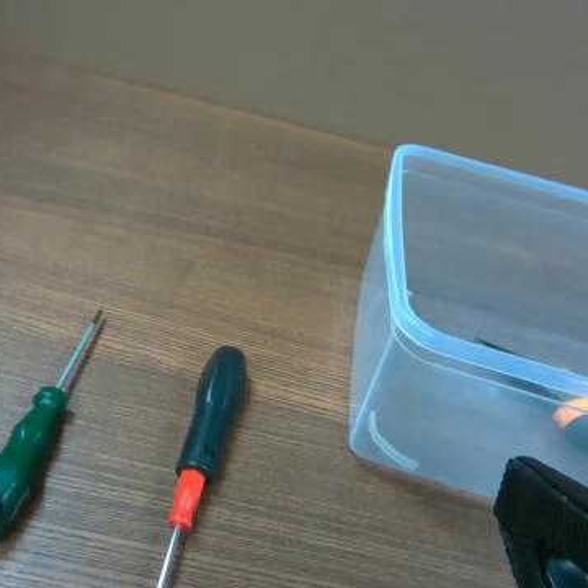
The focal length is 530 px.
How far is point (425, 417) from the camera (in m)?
0.227
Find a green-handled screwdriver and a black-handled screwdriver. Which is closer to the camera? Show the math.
Green-handled screwdriver: at (20, 459), depth ≈ 22.0 cm
Black-handled screwdriver: at (224, 376), depth ≈ 26.9 cm
Compare the depths: 22.0 < 26.9
Closer to the camera: green-handled screwdriver
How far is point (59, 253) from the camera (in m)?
0.342
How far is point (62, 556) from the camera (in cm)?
20.5
